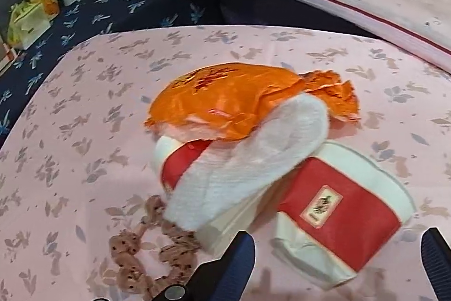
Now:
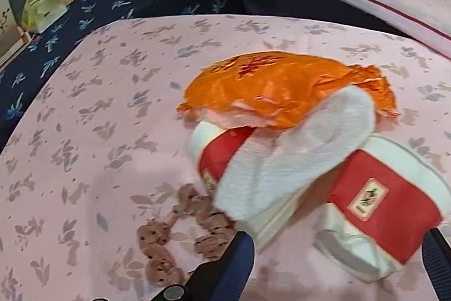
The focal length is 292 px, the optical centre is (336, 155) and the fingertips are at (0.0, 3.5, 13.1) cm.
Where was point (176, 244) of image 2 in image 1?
[146, 253]
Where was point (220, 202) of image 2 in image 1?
[171, 214]
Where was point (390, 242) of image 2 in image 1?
[344, 249]
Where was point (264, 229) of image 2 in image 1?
[219, 238]
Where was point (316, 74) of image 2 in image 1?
[263, 85]
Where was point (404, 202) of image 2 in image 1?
[359, 209]
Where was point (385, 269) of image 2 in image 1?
[339, 276]
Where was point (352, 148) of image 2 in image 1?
[303, 156]
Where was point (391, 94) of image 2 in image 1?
[354, 98]
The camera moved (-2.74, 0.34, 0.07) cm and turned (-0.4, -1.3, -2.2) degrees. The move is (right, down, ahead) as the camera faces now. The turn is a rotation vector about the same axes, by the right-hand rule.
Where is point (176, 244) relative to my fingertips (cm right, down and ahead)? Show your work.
In image 1: (146, 253)
Lens distortion: too large to triangulate
Estimated depth ~ 17.9 cm
Right of the camera ~ -11.4 cm
Down from the camera ~ 6.4 cm
From the fingertips = (right, down, depth) - fingertips = (-11.4, 6.4, 17.9) - (0.0, 3.5, 13.1) = (-11.4, 2.9, 4.8) cm
If I closed now, would that point be between the fingertips? no
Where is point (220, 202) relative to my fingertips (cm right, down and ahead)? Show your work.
In image 1: (171, 214)
Lens distortion: too large to triangulate
Estimated depth ~ 13.7 cm
Right of the camera ~ -5.8 cm
Down from the camera ~ 2.4 cm
From the fingertips = (right, down, depth) - fingertips = (-5.8, 2.4, 13.7) - (0.0, 3.5, 13.1) = (-5.8, -1.1, 0.6) cm
If I closed now, would that point be between the fingertips? no
